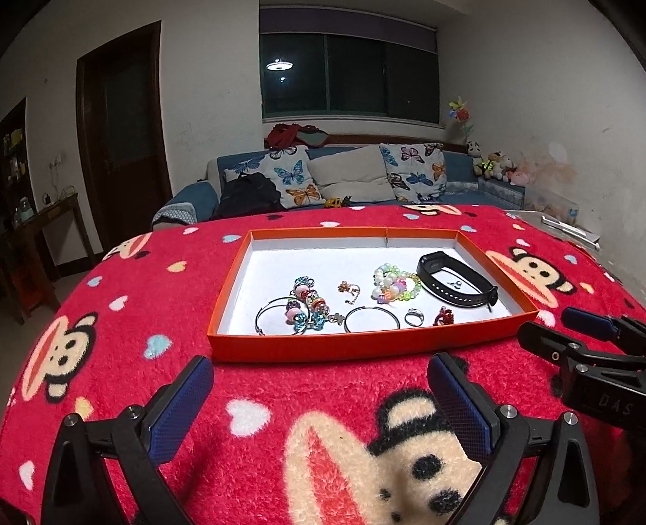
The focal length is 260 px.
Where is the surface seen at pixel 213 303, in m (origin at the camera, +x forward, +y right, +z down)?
(0.257, -0.117, 0.042)

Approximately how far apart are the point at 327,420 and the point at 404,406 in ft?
0.174

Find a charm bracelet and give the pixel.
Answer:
(308,305)

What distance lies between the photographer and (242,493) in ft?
0.320

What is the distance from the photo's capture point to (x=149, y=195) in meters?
1.778

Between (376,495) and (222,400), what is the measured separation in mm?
122

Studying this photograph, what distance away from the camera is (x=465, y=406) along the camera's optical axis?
0.064 metres

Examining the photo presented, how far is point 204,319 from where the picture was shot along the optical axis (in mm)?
233

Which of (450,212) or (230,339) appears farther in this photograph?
(450,212)

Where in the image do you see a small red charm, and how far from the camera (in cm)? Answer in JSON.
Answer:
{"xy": [444, 316], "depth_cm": 21.6}

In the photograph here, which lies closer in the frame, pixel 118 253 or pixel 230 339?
pixel 230 339

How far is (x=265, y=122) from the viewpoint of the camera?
7.052 ft

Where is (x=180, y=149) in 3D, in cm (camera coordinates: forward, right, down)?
(165.9, -109.6, -89.4)

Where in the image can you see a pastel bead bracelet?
[392, 282]

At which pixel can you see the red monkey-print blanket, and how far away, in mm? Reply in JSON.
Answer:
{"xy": [276, 409], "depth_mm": 152}

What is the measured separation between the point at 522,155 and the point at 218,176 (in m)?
2.497

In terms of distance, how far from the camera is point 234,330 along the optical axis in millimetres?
217

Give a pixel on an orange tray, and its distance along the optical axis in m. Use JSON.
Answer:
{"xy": [361, 347], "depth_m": 0.182}

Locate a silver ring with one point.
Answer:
(413, 316)

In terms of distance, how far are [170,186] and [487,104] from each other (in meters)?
2.987

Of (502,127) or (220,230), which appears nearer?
(220,230)

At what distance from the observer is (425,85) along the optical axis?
7.966 feet

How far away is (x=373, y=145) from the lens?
1835mm
